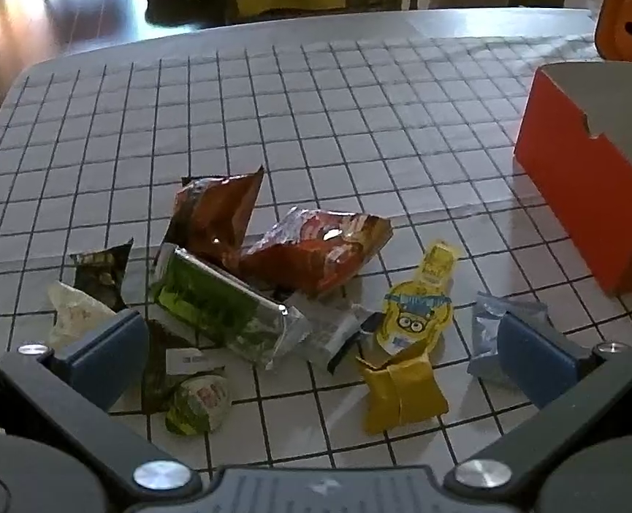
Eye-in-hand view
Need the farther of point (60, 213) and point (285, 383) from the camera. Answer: point (60, 213)
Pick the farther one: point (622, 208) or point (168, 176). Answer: point (168, 176)
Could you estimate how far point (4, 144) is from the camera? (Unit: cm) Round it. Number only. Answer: 56
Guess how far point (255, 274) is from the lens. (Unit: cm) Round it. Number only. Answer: 43
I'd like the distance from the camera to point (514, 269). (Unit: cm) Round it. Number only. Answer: 45
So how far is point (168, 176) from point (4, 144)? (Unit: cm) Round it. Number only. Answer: 23
